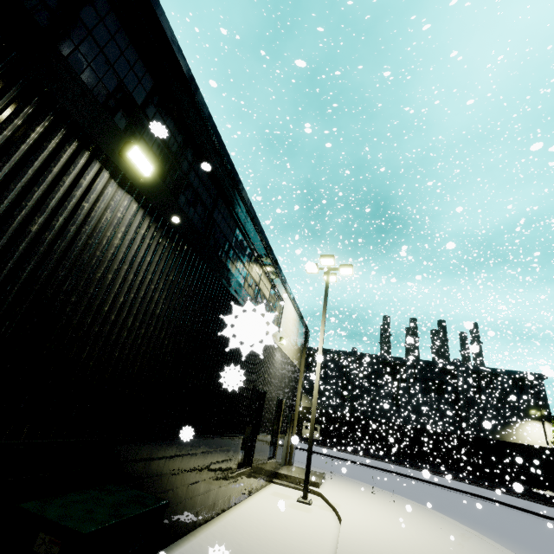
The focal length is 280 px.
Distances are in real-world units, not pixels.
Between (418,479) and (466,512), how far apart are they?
9479 mm

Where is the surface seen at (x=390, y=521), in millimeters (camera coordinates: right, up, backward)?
(3836, -8242, -9336)

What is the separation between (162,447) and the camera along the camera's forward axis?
5.13 metres

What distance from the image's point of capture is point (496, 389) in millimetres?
45156

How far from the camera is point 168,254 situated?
507cm

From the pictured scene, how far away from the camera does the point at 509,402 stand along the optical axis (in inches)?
1731

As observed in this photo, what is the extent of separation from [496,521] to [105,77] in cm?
2239

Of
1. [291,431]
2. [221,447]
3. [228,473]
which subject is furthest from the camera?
[291,431]

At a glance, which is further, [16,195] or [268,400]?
[268,400]

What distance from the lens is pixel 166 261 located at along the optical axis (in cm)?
504

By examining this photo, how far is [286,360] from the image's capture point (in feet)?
45.3

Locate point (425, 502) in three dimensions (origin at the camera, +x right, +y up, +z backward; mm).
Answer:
(8039, -12211, -15000)

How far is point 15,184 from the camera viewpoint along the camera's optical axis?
111 inches

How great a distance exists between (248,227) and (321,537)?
8.74 m

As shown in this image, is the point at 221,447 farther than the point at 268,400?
No

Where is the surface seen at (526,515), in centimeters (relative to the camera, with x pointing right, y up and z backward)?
(1540, -1470, -1708)

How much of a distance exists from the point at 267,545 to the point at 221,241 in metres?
7.16

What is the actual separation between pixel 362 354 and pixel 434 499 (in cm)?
3582

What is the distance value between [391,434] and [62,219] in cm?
5439

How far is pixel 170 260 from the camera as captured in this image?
5.15 m

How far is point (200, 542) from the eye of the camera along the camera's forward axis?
230 inches

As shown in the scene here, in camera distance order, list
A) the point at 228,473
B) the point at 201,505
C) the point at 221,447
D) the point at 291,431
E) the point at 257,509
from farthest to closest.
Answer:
the point at 291,431, the point at 257,509, the point at 228,473, the point at 221,447, the point at 201,505

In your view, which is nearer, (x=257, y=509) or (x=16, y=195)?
(x=16, y=195)
